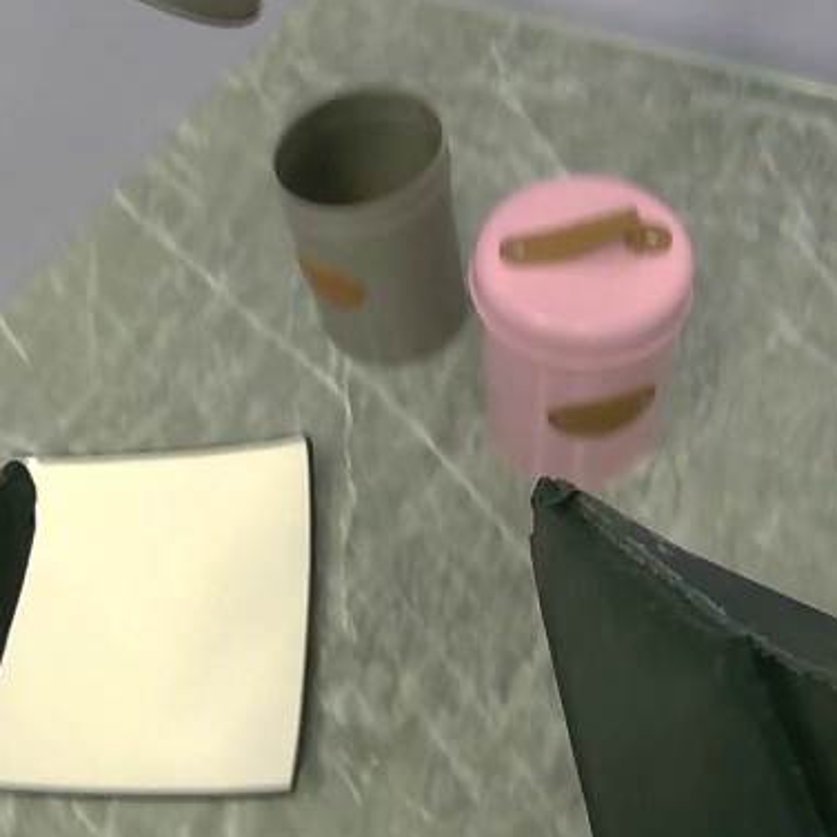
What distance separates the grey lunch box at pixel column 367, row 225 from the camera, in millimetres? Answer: 489 millimetres
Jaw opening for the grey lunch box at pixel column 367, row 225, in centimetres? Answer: 10.0 centimetres
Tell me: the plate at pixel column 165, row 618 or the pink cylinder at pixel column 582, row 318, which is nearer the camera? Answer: the pink cylinder
